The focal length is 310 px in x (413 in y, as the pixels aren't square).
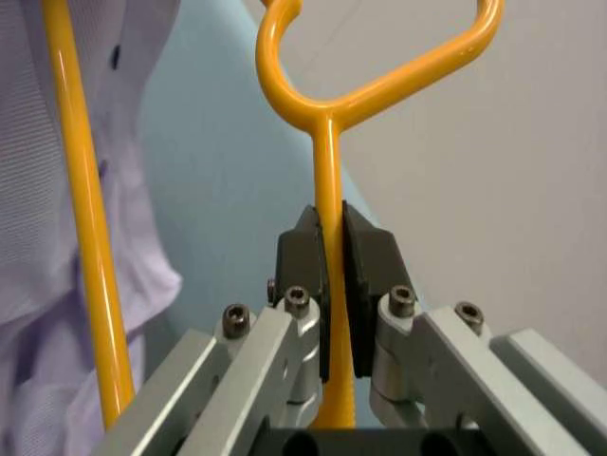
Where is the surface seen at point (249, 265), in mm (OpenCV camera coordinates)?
(-89, 46, 541)

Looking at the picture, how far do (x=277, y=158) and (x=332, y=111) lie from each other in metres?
0.405

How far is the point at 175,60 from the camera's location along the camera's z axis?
0.564 m

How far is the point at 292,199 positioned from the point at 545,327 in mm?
471

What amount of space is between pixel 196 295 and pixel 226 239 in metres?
0.098

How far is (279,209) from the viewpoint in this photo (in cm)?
52.7

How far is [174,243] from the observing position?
1.877 feet

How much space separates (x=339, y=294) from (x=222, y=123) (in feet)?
1.576

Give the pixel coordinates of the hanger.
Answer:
(327, 142)

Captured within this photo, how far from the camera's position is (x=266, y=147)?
53.2 centimetres

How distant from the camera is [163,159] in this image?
1.883 ft

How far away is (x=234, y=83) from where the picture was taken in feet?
1.788

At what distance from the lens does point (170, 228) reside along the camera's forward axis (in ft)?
1.882

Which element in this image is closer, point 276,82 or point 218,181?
point 276,82

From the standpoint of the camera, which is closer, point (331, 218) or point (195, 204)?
point (331, 218)

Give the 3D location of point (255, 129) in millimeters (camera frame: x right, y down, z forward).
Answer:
(-79, -130, 537)

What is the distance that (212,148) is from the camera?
1.809 feet
